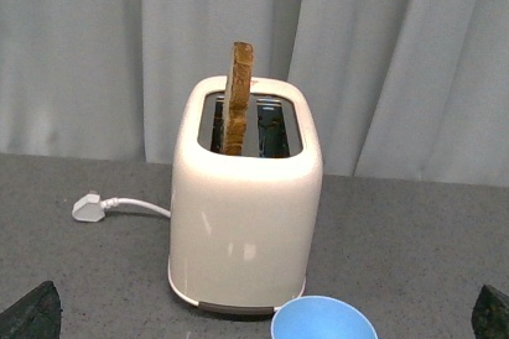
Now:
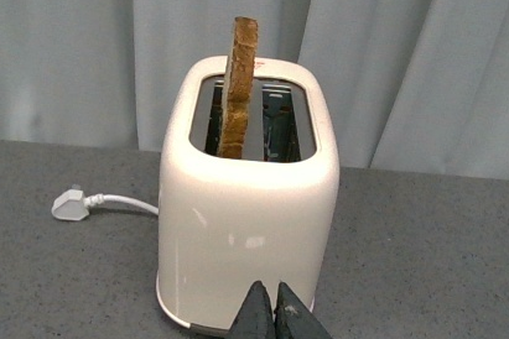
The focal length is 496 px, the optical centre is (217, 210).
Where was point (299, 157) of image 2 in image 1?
[288, 154]
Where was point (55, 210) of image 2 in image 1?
[75, 212]
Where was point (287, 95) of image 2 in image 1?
[278, 108]
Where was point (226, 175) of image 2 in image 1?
[228, 169]
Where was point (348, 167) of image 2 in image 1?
[334, 175]
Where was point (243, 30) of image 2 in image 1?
[241, 52]
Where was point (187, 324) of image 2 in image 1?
[196, 302]
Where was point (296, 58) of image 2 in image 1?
[286, 75]
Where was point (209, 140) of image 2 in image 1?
[213, 145]
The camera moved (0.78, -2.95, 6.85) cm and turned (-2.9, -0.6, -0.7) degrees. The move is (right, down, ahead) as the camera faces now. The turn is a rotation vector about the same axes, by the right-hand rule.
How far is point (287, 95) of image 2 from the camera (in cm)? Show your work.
Same point in image 1: (278, 108)
Lens distortion: small
Without the rotation = (278, 108) rotated by (2.9, 0.6, 0.7) degrees = (285, 82)
Parallax in y = 82 - 95 = -13 px
Pixels from centre = 82 - 210 = -128 px
Depth = (focal length * move down - pixels from centre * move ahead) / parallax = (496 * (-2.95) - (-128) * 6.85) / (-13) = (-1463.2 - (-876.8)) / (-13) = -586.4 / (-13) = 45.1 cm
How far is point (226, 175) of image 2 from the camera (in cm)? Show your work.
Same point in image 1: (228, 169)
Lens distortion: small
Without the rotation = (228, 169) rotated by (2.9, 0.6, 0.7) degrees = (234, 144)
Parallax in y = 144 - 175 = -31 px
Pixels from centre = 144 - 210 = -66 px
Depth = (focal length * move down - pixels from centre * move ahead) / parallax = (496 * (-2.95) - (-66) * 6.85) / (-31) = (-1463.2 - (-452.1)) / (-31) = -1011.1 / (-31) = 32.6 cm
